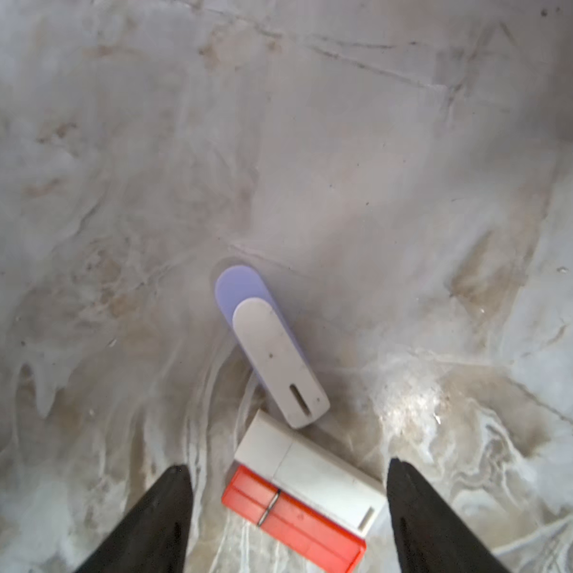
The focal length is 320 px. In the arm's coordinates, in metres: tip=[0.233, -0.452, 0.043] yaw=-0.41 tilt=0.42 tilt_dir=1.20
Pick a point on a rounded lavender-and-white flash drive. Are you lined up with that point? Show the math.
Rounded lavender-and-white flash drive: pixel (269, 348)
Going straight down, the gripper lands at: (293, 446)
Offset right in the image ≈ -0.008 m
Offset up in the image ≈ 0.031 m
Image right, in the arm's axes = (cos(yaw), sin(yaw)) = (cos(-0.41), sin(-0.41)) = (0.917, -0.399)
Image up, in the arm's axes = (-sin(yaw), cos(yaw)) = (0.399, 0.917)
Move = offset right × image right + offset up × image up = -0.008 × (0.917, -0.399) + 0.031 × (0.399, 0.917) = (0.005, 0.032) m
Target = tip + move = (0.233, -0.452) + (0.005, 0.032) = (0.238, -0.420) m
Length of the move = √(0.005² + 0.032²) = 0.032 m
Lined up (within 0.02 m)? 0.032 ≥ 0.02, so no
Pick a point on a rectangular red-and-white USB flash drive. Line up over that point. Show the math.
Rectangular red-and-white USB flash drive: pixel (298, 490)
Going straight down, the gripper lands at: (293, 446)
Offset right in the image ≈ 0.002 m
Offset up in the image ≈ -0.014 m
Image right, in the arm's axes = (cos(yaw), sin(yaw)) = (cos(-0.41), sin(-0.41)) = (0.917, -0.399)
Image up, in the arm's axes = (-sin(yaw), cos(yaw)) = (0.399, 0.917)
Move = offset right × image right + offset up × image up = 0.002 × (0.917, -0.399) + (-0.014) × (0.399, 0.917) = (-0.004, -0.014) m
Target = tip + move = (0.233, -0.452) + (-0.004, -0.014) = (0.229, -0.466) m
Length of the move = √((-0.004)² + (-0.014)²) = 0.015 m
Lined up before moving (within 0.02 m)? 0.015 < 0.02, so yes
